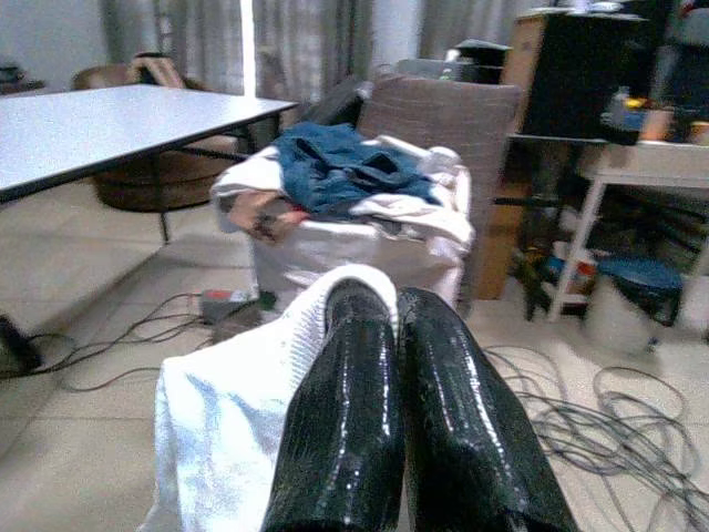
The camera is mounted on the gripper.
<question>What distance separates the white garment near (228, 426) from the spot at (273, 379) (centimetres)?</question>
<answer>About 1.4 cm.</answer>
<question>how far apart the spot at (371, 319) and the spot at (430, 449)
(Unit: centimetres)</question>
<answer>2.5 cm or so.</answer>
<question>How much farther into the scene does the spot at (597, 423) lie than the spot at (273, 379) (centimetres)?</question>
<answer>103.9 cm farther.</answer>
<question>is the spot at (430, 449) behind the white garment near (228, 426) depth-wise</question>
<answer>no</answer>
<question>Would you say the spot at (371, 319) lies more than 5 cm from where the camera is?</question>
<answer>yes</answer>
